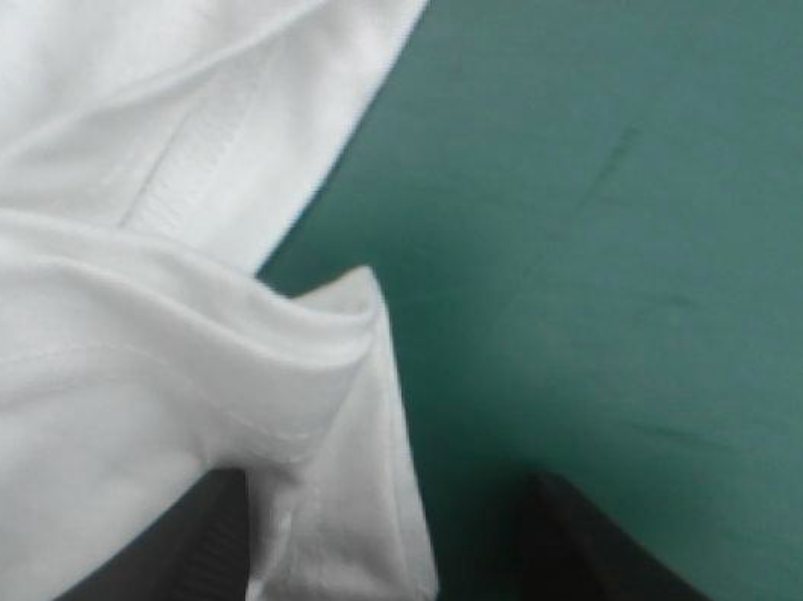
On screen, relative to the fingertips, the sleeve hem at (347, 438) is higher.
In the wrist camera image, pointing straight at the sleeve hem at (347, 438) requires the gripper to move up.
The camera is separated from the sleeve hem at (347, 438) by 12 cm.
